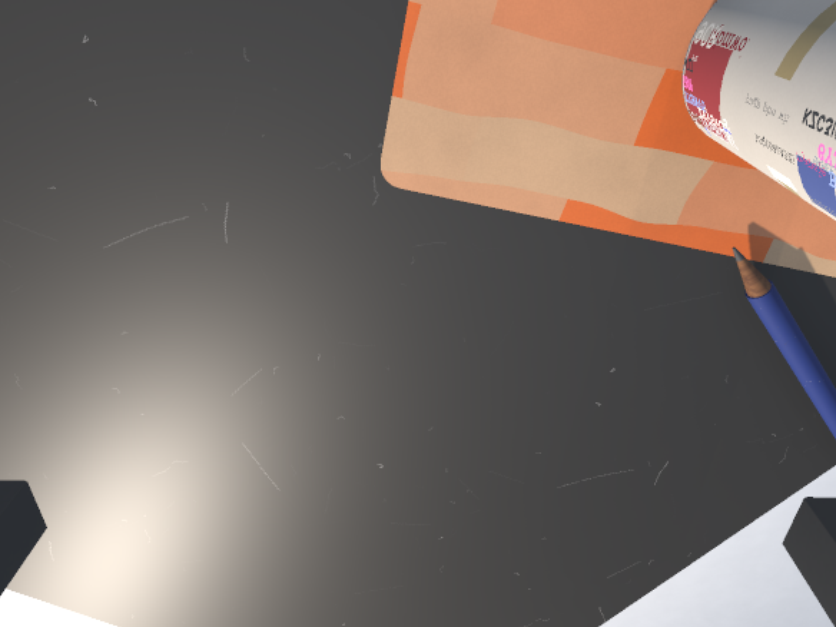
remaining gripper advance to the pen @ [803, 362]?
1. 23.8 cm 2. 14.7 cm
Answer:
2. 14.7 cm
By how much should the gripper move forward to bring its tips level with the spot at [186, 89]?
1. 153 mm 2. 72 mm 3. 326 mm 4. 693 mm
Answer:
1. 153 mm
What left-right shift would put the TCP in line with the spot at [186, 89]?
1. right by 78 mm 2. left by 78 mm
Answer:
2. left by 78 mm
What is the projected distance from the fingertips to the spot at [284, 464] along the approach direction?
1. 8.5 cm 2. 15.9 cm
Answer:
2. 15.9 cm
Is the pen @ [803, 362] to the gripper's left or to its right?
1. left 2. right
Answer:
2. right
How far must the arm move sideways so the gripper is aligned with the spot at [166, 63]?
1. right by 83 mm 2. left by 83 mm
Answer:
2. left by 83 mm
